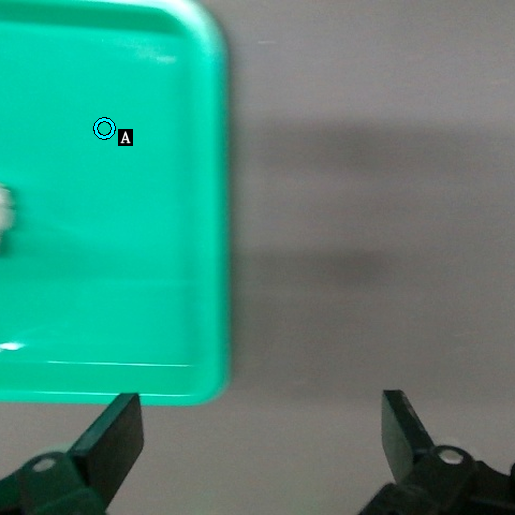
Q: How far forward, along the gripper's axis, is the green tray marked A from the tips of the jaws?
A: About 150 mm
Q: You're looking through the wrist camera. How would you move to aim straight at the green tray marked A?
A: Left by 125 mm and up by 147 mm
